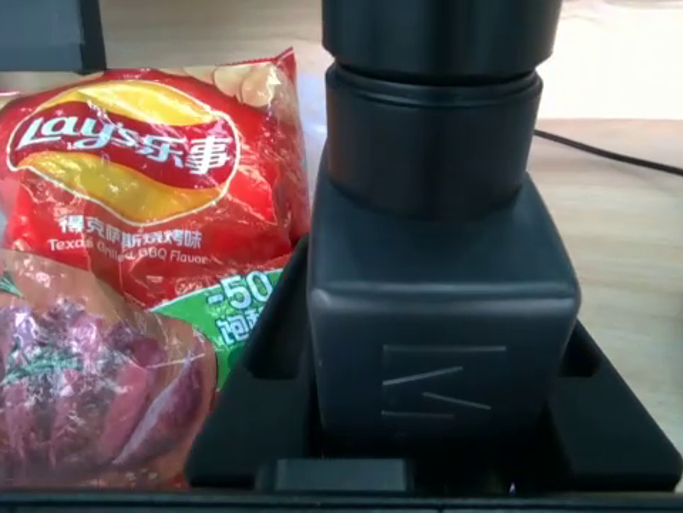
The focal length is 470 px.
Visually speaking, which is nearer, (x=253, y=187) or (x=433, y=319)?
(x=433, y=319)

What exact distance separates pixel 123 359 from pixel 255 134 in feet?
0.365

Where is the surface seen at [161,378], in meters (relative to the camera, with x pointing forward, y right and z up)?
(0.135, -0.050, -0.034)

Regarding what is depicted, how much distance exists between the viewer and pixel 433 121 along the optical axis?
0.198ft

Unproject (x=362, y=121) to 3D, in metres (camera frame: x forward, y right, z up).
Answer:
(0.064, 0.003, 0.019)

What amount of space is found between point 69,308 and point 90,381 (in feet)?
0.070

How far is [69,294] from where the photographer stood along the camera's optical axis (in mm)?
137

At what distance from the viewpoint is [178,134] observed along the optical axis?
19.3 cm

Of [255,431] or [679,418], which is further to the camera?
[679,418]

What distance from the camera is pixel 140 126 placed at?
187 millimetres

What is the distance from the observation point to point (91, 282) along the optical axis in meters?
0.141

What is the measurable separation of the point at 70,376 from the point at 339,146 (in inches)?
4.26

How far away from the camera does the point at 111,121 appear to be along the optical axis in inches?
7.22

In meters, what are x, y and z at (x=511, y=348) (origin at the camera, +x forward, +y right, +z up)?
(0.062, 0.023, -0.013)

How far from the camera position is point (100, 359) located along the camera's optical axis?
13.3cm

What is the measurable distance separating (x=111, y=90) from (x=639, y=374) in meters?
0.241

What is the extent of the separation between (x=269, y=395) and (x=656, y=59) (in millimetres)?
469

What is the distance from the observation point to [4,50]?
0.331 m

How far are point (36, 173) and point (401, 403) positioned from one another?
14.6 cm

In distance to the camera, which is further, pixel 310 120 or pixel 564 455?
pixel 310 120

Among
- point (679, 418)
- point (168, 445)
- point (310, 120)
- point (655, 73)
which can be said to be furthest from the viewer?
point (655, 73)

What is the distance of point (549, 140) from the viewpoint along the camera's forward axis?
0.389 metres

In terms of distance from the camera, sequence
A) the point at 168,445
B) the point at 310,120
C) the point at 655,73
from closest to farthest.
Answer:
1. the point at 168,445
2. the point at 310,120
3. the point at 655,73
